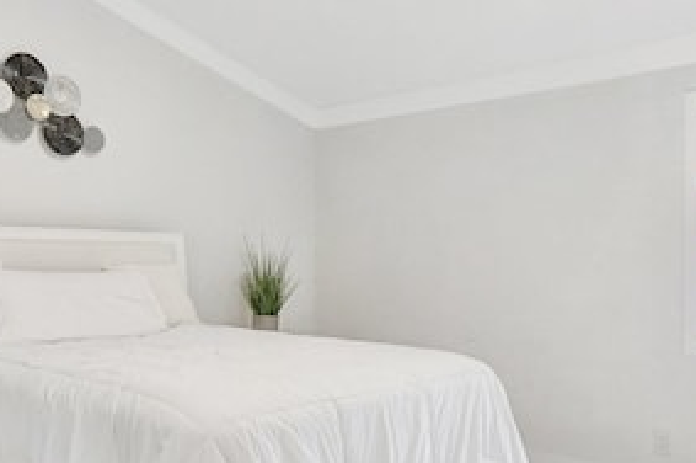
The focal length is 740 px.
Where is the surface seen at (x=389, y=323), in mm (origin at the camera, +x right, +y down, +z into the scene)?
(235, 573, 4546)

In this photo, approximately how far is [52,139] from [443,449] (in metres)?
2.43

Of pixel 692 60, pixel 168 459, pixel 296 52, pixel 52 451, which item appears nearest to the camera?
pixel 168 459

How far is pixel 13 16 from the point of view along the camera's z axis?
11.2ft

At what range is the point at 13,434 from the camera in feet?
6.52

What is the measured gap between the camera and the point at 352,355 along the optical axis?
2.50 metres

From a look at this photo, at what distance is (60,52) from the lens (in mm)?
3590

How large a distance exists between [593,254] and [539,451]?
105cm

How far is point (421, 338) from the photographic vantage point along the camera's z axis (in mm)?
4382

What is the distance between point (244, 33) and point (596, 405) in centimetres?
265

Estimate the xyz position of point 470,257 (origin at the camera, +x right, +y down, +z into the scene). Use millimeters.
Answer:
(657, 156, 4209)

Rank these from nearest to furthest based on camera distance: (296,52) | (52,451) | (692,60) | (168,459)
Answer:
(168,459)
(52,451)
(692,60)
(296,52)

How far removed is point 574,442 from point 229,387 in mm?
2502

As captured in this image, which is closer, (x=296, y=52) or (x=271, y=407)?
(x=271, y=407)

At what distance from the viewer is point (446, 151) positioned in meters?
4.33

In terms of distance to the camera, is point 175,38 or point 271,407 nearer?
point 271,407

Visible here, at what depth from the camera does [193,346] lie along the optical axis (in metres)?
2.70

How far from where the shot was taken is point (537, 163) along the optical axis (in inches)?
157

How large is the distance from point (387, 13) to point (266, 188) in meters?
1.42

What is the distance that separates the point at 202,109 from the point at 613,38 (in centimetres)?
217

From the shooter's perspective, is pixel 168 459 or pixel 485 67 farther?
pixel 485 67

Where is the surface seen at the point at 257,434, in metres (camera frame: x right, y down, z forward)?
(-0.21, 0.46, 1.61)

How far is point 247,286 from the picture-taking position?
14.5 feet
